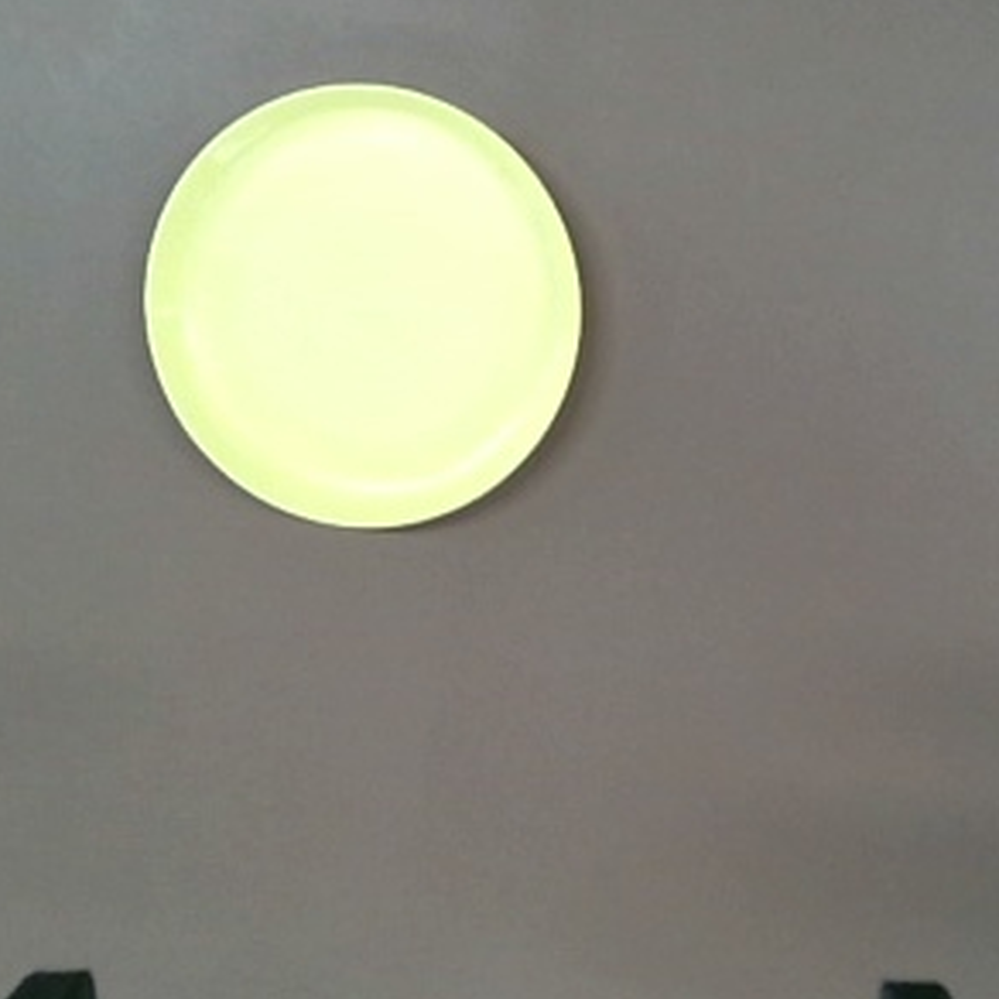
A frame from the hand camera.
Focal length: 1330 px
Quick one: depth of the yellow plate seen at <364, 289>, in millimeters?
569 millimeters

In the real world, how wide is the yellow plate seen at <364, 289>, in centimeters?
18.6 centimeters

